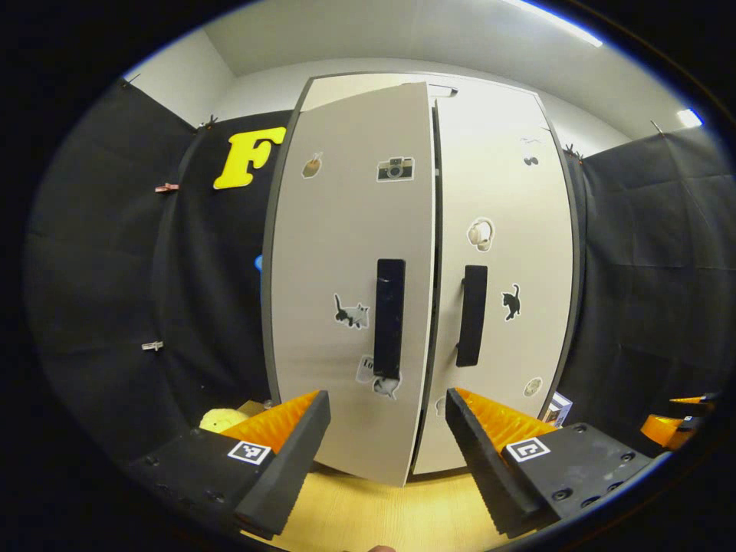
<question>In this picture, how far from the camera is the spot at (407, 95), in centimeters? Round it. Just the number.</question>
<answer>28</answer>
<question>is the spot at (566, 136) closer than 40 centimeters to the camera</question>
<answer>Nope</answer>
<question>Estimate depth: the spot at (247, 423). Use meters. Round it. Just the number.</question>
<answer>0.09</answer>
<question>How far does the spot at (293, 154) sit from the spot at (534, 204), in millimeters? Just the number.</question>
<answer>400</answer>
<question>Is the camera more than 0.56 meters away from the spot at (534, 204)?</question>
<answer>Nope</answer>
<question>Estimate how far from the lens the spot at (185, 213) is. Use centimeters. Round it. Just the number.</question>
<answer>77</answer>
